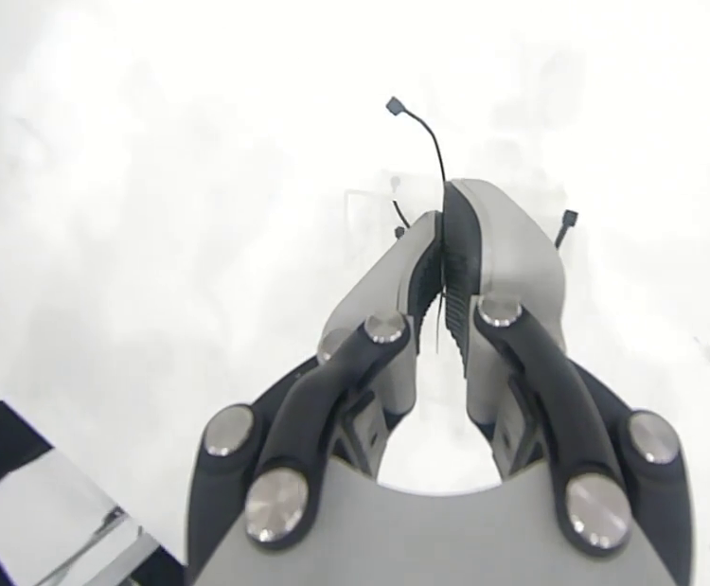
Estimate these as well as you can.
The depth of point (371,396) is 86 mm.
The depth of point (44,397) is 413 mm.
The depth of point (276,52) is 201 mm.
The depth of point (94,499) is 2195 mm.
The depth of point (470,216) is 101 mm.
